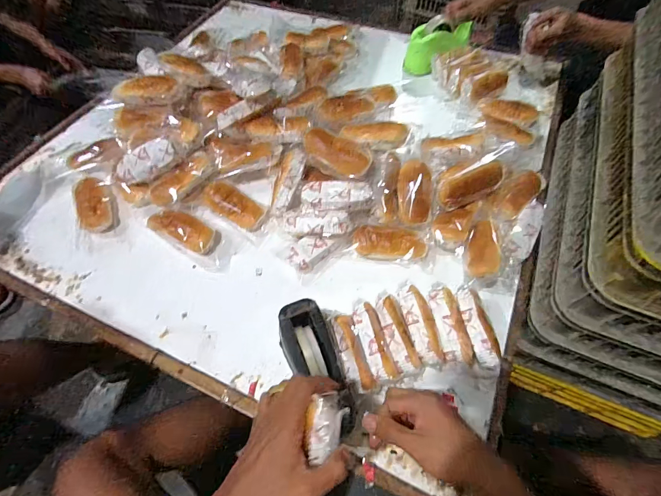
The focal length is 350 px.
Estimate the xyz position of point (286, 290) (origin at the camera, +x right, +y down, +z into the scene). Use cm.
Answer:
(-8.6, 8.4, 68.4)

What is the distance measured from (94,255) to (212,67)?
0.533 m

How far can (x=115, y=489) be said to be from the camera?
49.3cm

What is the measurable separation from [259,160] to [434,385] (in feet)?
1.886

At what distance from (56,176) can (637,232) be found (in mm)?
1098

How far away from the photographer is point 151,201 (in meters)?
0.747

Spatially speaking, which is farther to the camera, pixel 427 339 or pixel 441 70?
pixel 441 70

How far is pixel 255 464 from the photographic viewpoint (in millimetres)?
322

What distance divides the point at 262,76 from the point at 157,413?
0.683 meters

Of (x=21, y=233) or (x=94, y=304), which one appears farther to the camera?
(x=21, y=233)

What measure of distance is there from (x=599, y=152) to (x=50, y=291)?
3.391 feet

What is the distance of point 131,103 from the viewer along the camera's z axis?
2.501 ft

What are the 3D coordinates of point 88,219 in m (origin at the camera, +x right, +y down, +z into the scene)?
(-0.521, -0.062, 0.746)

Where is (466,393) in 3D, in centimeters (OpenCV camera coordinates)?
(22.9, 24.6, 58.7)

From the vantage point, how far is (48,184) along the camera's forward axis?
2.663 ft

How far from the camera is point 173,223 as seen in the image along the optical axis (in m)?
0.725

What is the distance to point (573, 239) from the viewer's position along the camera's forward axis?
567 millimetres

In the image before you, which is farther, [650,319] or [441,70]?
[441,70]

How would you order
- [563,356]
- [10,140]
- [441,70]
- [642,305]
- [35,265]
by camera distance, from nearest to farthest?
[642,305], [563,356], [35,265], [441,70], [10,140]

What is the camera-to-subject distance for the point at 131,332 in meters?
0.646

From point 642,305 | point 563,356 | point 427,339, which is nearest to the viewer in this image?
point 642,305

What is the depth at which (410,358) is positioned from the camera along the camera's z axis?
1.841 ft

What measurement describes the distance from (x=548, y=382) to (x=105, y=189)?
1058 mm
